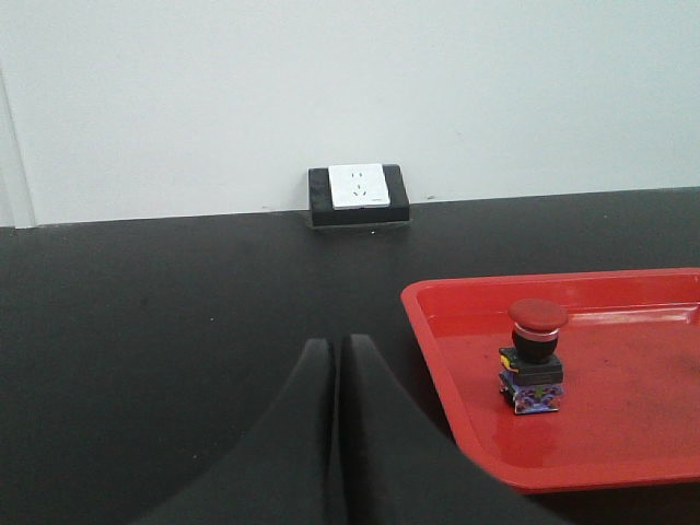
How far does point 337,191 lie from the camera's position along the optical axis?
2.668 ft

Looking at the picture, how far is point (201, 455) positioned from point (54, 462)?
9.9cm

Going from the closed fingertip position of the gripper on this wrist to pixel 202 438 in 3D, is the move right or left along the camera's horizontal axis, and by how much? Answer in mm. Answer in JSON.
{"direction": "left", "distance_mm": 96}

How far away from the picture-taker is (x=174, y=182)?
0.848 meters

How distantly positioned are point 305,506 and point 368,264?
60.4 cm

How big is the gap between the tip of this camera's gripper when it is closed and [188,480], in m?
0.274

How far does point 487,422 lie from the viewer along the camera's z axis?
0.381 m

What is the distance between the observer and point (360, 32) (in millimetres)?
793

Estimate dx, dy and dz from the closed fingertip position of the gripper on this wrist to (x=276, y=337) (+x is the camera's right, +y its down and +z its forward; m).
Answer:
(-0.059, 0.062, 0.386)

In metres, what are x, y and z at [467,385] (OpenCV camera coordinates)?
(0.100, 0.114, 0.422)

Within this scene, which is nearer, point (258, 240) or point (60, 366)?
point (60, 366)

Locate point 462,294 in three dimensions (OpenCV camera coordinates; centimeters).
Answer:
(12.0, 5.4, 52.3)

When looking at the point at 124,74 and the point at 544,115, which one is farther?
the point at 544,115

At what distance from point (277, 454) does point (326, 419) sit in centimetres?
1.7

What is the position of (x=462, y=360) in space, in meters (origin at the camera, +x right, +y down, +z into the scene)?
(0.103, 0.101, 0.453)

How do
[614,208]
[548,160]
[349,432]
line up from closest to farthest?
[349,432] → [614,208] → [548,160]

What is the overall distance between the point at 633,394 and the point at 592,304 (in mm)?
138

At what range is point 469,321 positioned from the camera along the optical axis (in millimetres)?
515

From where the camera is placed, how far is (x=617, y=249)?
680 millimetres

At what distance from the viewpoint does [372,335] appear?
0.502m

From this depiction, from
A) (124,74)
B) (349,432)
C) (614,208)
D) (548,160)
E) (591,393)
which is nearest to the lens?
(349,432)

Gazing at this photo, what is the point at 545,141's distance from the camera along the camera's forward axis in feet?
2.908

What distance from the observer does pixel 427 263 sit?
66.2 cm

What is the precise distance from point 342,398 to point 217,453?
0.290 m

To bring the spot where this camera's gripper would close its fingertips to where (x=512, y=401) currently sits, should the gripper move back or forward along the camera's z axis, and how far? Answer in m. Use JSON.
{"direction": "forward", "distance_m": 0.269}

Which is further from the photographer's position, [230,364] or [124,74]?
[124,74]

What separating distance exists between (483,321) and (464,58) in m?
0.472
